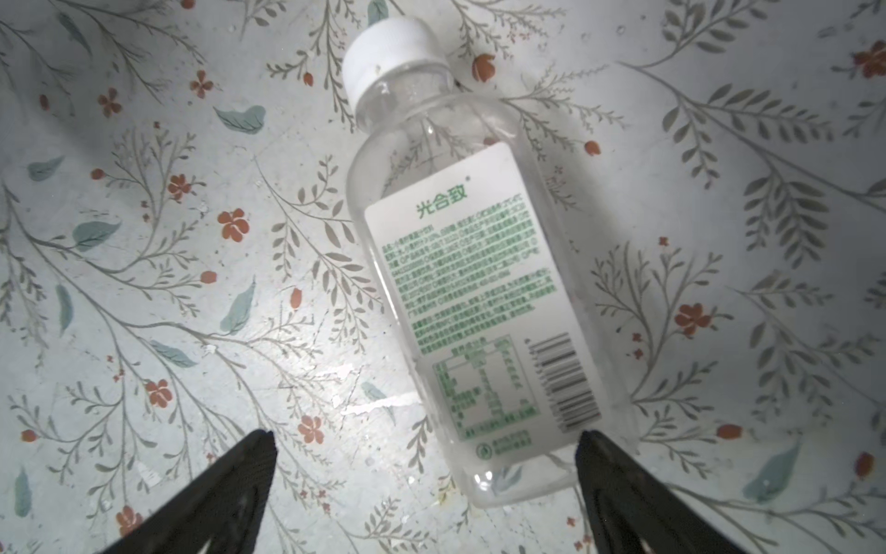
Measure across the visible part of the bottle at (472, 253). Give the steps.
Real span ≈ 6.1 cm
Opposite edges: (382, 289), (557, 221)
Apparent span = sqrt((557 - 382)^2 + (289 - 221)^2) = 188 px
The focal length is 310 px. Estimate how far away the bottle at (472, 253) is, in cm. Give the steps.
Distance = focal length * real span / apparent span = 310 * 6.1 / 188 = 10.1 cm
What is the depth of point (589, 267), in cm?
13.6
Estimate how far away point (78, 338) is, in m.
0.172
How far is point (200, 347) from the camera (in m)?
0.163
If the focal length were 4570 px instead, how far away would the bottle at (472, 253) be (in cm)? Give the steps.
Distance = focal length * real span / apparent span = 4570 * 6.1 / 188 = 148.3 cm
